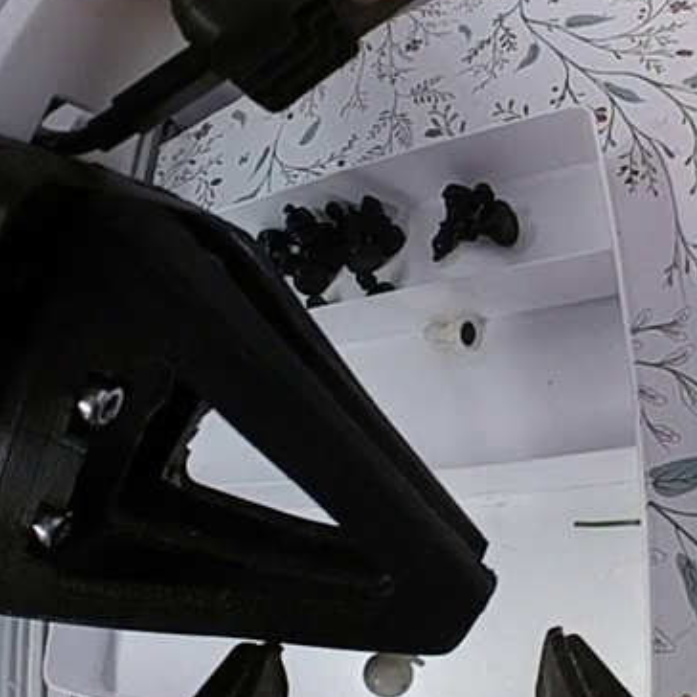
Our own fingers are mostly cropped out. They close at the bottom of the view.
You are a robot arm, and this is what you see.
Align with the white tray @ 523,424: left or right? right
How much approach distance remains between the fingertips and the white tray @ 523,424? 150 millimeters
